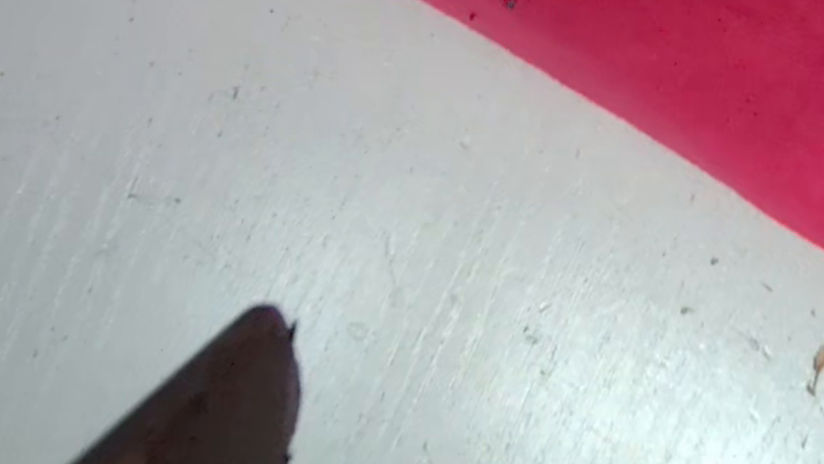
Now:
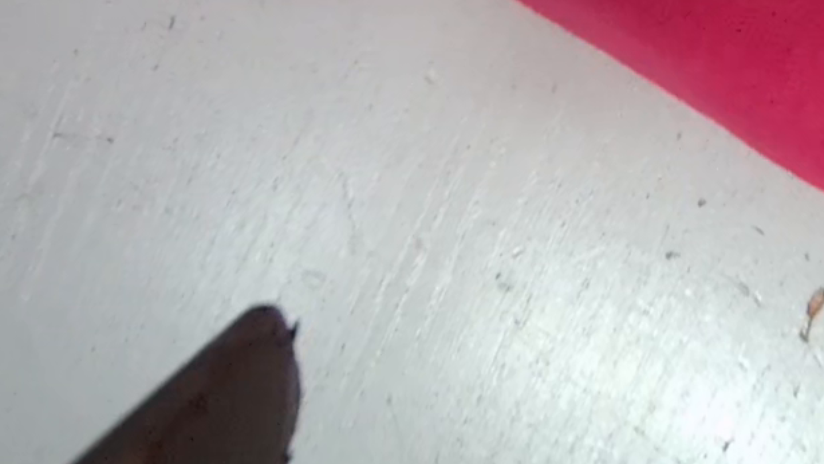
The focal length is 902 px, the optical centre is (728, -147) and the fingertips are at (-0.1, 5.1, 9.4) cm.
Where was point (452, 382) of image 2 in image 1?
[482, 429]
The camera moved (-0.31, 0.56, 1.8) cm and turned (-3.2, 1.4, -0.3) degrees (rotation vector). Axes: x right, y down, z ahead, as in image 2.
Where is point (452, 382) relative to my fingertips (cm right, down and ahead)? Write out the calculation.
Match in image 1: (482, 429)
Lens distortion: small, but non-square pixels can throw off triangulation
Depth by eye: about 17.0 cm
Right of the camera: about -5.2 cm
Down from the camera: about 9.3 cm
From the fingertips = (right, down, depth) - fingertips = (-5.2, 9.3, 17.0) - (-0.1, 5.1, 9.4) = (-5.1, 4.2, 7.6) cm
Between the fingers? no
